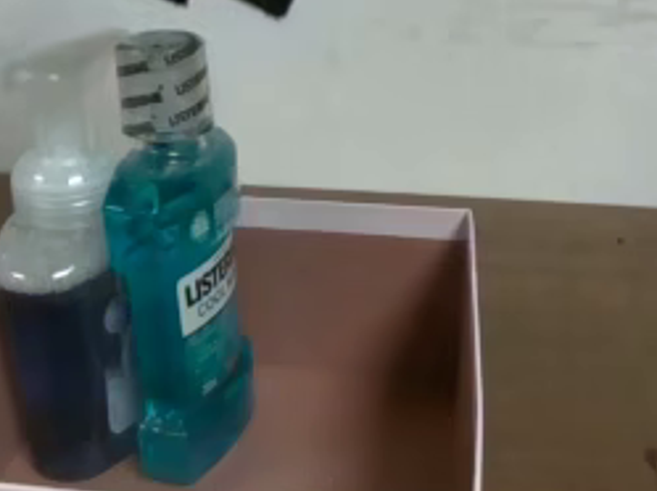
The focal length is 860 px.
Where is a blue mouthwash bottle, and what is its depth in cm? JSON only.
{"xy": [172, 199], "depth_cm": 30.1}
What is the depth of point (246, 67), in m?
0.601
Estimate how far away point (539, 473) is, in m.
0.368
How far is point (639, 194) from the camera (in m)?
0.618
